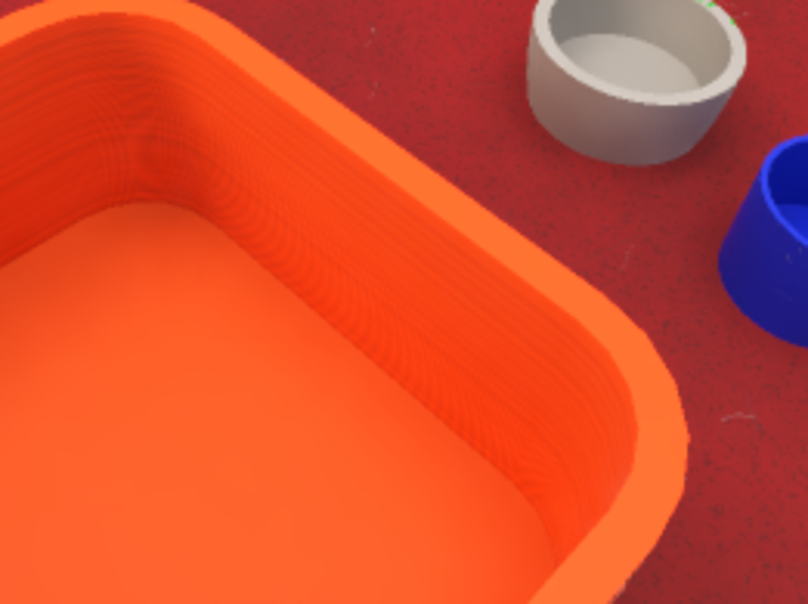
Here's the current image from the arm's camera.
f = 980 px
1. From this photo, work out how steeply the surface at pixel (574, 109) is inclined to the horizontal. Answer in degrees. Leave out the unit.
84
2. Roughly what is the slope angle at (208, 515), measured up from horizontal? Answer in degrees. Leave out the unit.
0
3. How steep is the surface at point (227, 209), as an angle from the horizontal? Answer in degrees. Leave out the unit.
90
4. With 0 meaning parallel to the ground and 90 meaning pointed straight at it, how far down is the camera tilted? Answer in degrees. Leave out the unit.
53
